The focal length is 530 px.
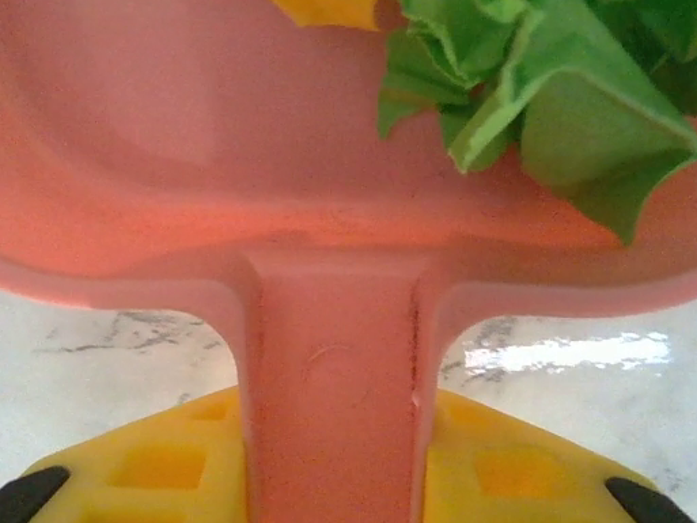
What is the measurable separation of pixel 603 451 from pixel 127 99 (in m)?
0.118

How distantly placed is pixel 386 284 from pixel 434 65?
0.034 m

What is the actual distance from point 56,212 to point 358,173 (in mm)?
51

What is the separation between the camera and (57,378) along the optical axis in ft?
0.351

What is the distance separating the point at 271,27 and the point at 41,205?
0.156ft

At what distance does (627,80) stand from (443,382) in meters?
0.066

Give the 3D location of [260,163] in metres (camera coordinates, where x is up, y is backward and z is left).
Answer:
(0.018, -0.095, 0.016)

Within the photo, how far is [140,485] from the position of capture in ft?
0.242

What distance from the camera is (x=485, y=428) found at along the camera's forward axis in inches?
3.10

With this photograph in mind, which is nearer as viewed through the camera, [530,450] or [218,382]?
[530,450]

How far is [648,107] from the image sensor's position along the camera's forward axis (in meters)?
0.064

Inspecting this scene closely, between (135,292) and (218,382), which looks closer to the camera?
(135,292)

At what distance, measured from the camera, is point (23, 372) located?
106 millimetres

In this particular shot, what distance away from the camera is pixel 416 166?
0.094 metres

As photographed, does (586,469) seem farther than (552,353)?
No

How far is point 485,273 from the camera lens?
0.231ft

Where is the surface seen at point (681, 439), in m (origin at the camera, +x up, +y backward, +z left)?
(-0.038, -0.114, -0.070)

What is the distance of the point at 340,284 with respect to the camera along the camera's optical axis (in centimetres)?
7.5

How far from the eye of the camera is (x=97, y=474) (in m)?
0.065

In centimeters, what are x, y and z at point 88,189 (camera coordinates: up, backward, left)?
(1.3, -9.4, 4.7)

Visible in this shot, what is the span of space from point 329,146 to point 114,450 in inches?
2.30
